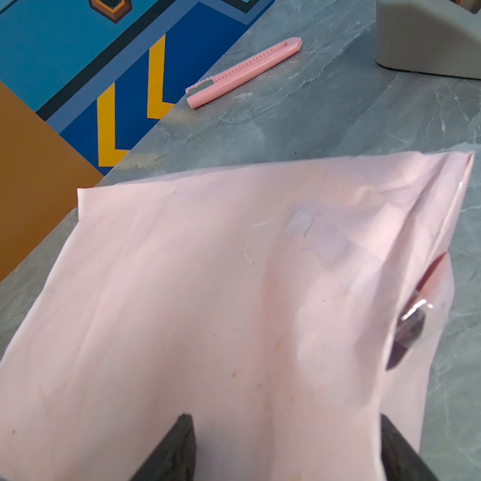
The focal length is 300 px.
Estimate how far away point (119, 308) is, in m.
0.14
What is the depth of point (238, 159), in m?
0.29
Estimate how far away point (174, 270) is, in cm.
13.6
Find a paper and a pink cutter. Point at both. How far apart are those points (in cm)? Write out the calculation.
Paper: pixel (229, 288), depth ≈ 12.1 cm
Pink cutter: pixel (215, 86), depth ≈ 34.1 cm
Difference in the image plane ≈ 20.1 cm
Depth difference = 34.1 - 12.1 = 22.0 cm
Distance = √(difference in the image plane² + depth difference²) = √(20.1² + 22.0²) = 29.8 cm
